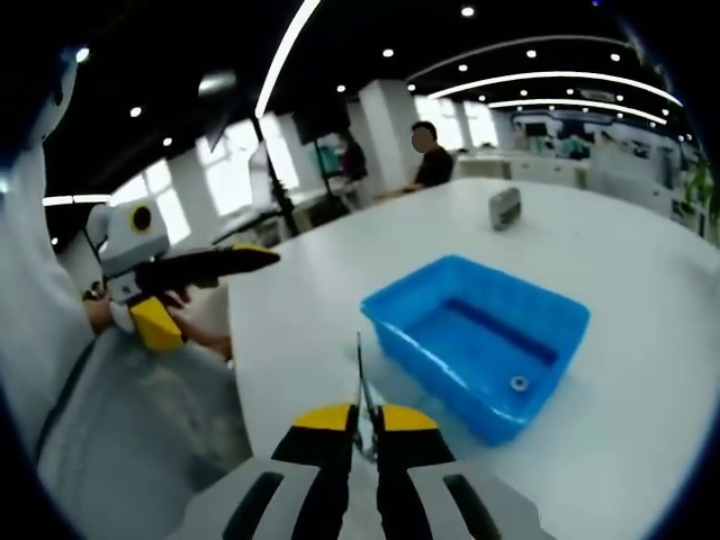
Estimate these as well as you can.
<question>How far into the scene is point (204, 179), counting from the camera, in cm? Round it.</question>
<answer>Roughly 304cm</answer>
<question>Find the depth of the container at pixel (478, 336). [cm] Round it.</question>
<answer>Roughly 21cm</answer>
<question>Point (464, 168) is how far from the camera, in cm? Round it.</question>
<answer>Roughly 263cm</answer>
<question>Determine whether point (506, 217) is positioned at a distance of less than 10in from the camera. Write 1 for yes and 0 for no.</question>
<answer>0</answer>
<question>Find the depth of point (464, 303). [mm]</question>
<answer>Roughly 247mm</answer>
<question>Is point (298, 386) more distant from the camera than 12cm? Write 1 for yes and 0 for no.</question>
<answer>1</answer>
